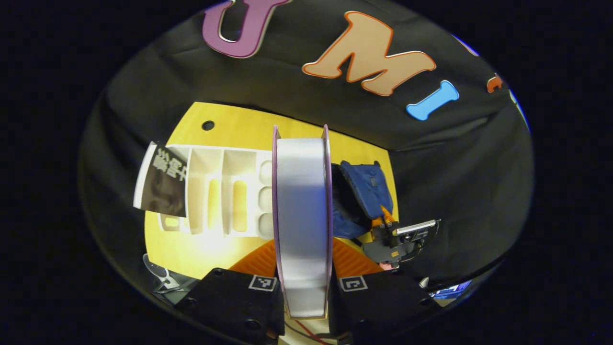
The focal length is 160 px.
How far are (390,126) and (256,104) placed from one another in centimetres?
62.7

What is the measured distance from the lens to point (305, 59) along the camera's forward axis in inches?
11.89

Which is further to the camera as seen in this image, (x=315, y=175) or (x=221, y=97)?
(x=221, y=97)

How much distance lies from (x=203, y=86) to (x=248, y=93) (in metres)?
0.195

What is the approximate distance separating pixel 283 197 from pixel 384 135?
32.09 inches

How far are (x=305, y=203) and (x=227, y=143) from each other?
54.9 cm

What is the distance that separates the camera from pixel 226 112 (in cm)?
56.6

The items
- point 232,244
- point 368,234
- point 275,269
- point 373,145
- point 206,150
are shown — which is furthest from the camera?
point 373,145

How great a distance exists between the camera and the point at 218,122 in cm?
53.4

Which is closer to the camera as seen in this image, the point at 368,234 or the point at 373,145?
the point at 368,234

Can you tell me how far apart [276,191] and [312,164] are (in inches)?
1.23

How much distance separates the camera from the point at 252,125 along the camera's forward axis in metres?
0.599

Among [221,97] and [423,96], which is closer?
[423,96]

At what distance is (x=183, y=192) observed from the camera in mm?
311

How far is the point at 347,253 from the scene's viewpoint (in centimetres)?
10.1

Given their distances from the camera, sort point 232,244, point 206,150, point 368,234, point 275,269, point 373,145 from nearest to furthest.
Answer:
1. point 275,269
2. point 206,150
3. point 232,244
4. point 368,234
5. point 373,145

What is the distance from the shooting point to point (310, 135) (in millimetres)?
703

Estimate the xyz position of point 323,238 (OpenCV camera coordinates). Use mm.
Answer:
(11, 48, 94)

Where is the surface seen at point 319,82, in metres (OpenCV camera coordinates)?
(0.040, -0.334, 0.403)

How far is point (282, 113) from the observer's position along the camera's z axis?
25.05 inches

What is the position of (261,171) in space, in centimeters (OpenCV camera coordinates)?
(-11.1, -0.9, 36.2)

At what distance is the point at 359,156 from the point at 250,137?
567mm

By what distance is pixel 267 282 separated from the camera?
61mm
